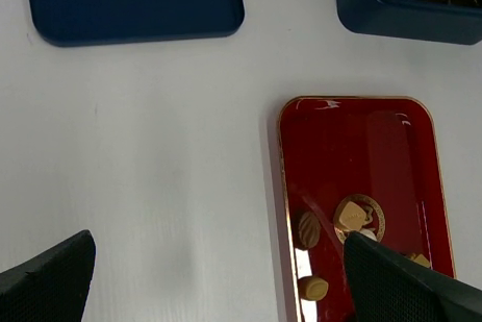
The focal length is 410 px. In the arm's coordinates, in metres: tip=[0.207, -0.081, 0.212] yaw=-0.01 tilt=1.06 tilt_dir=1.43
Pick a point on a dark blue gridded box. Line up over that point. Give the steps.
Dark blue gridded box: pixel (376, 6)
Going straight down, the gripper lands at: (165, 254)
Gap right in the picture ≈ 0.181 m
Gap up in the picture ≈ 0.225 m
Picture right, in the arm's axes = (cos(yaw), sin(yaw)) = (cos(-0.01), sin(-0.01)) = (1.000, -0.010)
Picture up, in the arm's axes = (-sin(yaw), cos(yaw)) = (0.010, 1.000)
Move = gap right * picture right + gap up * picture up = 0.181 * (1.000, -0.010) + 0.225 * (0.010, 1.000) = (0.183, 0.223) m
Target = tip + move = (0.207, -0.081) + (0.183, 0.223) = (0.390, 0.142) m
Distance to move = sqrt(0.183^2 + 0.223^2) = 0.288 m
Lined up already (within 0.02 m)? 0.288 >= 0.02, so no
